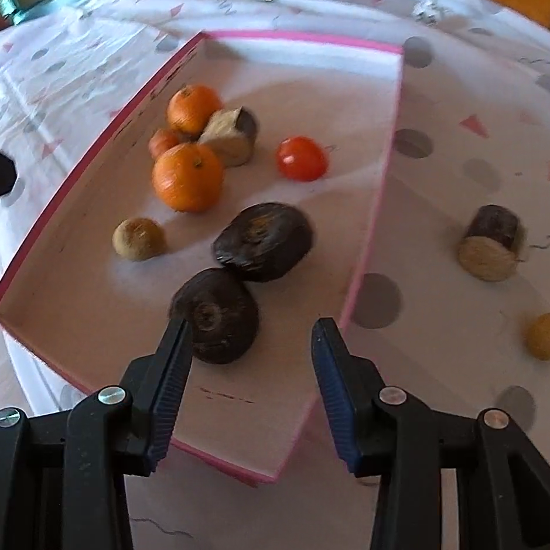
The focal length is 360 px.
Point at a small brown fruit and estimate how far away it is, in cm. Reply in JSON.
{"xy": [139, 239], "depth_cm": 19.0}
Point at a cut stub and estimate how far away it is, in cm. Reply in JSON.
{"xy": [230, 135], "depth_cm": 21.3}
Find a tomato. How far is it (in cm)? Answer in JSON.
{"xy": [301, 159], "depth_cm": 20.3}
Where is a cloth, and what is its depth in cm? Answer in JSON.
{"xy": [522, 102], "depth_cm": 23.5}
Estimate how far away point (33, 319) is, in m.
0.196
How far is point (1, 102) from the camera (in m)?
0.388
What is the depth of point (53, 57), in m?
0.434
